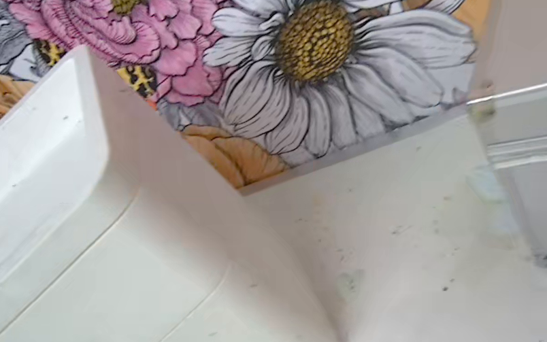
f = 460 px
Query: Distance of the point at (350,313) from the lens? Answer in a sentence.
Result: The camera is separated from the point at (350,313) by 0.411 metres.
Query: How far does the point at (333,253) lie from the point of view of this shot? Answer in a sentence.
Result: The estimated depth of the point at (333,253) from the camera is 0.473 metres.
Query: Camera distance of the point at (147,14)? Answer in a sentence.
Result: In this image, the depth of the point at (147,14) is roughly 0.550 metres.
Query: In this picture, how far from the camera is the point at (443,164)? Answer in a sentence.
Result: From the viewpoint of this photo, the point at (443,164) is 0.448 metres away.
Query: Which would the camera see as farther away: the point at (163,252) or the point at (262,293)? Answer in a sentence.
Result: Between the point at (262,293) and the point at (163,252), the one that lies farther from the camera is the point at (262,293).
